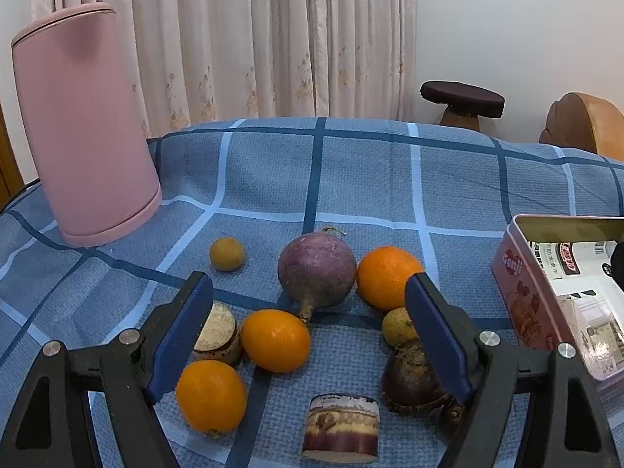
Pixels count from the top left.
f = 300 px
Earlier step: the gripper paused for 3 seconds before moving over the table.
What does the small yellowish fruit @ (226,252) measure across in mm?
29 millimetres.
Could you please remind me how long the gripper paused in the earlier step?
3 seconds
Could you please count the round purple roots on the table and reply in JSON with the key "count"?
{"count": 1}
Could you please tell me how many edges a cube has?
12 edges
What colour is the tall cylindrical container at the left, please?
Pink
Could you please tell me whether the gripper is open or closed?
It is open
